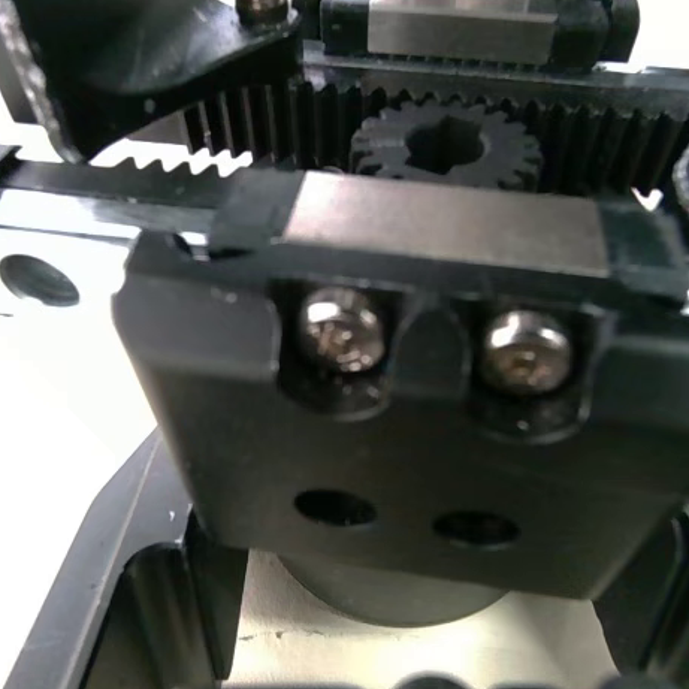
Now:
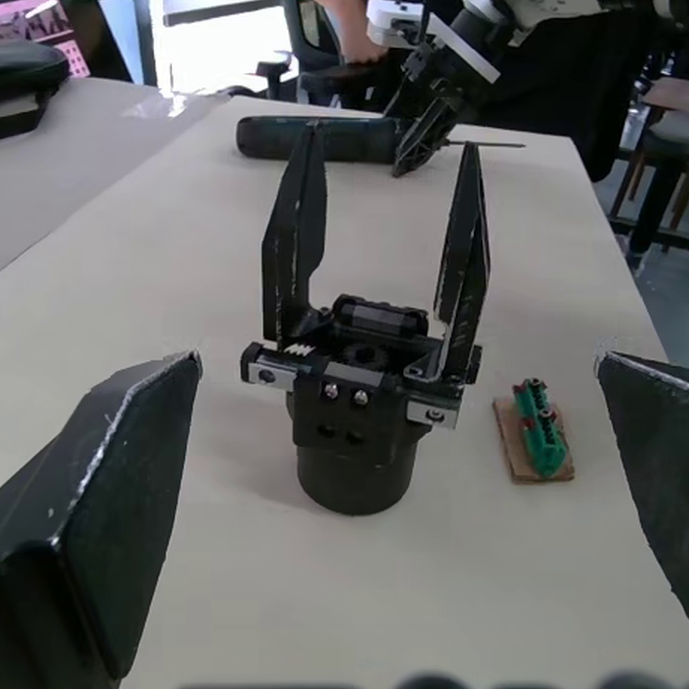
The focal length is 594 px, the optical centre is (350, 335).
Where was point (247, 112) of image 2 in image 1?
out of view
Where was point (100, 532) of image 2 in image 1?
on the gripper
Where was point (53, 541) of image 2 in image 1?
on the gripper
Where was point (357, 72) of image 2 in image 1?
out of view
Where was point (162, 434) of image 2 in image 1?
on the gripper
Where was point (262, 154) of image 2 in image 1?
out of view
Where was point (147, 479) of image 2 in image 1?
on the gripper
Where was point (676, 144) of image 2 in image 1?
out of view
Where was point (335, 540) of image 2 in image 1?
out of view
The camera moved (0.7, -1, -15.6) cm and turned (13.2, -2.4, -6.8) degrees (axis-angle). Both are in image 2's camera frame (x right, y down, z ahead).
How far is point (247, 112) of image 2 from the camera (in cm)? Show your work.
Same point in image 1: out of view, so can't triangulate
Depth ≈ 63.8 cm
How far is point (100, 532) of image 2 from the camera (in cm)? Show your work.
Same point in image 1: it moves with the camera, so can't triangulate
Depth ≈ 6.5 cm
